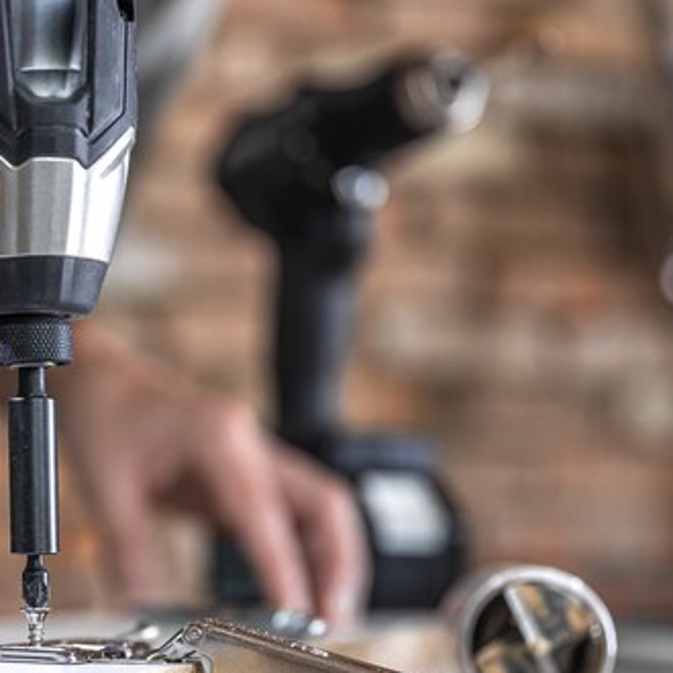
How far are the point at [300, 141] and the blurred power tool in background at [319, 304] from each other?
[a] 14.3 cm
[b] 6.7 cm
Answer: [b]
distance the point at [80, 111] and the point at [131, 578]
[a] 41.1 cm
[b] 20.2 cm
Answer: [a]
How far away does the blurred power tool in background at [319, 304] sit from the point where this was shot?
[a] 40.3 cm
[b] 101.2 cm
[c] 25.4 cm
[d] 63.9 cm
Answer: [b]
